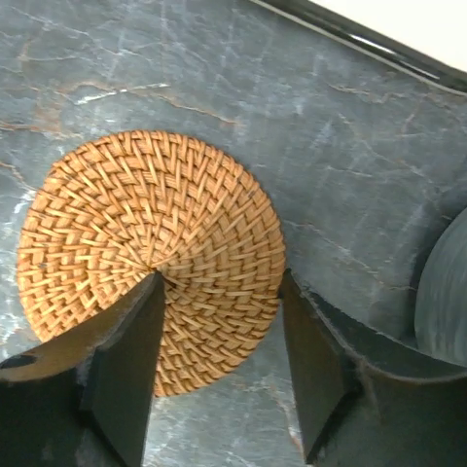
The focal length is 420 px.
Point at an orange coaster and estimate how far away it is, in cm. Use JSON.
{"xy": [151, 204], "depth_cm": 15.0}
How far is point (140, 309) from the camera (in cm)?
10.5
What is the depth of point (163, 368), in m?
0.16
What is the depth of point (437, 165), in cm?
15.8
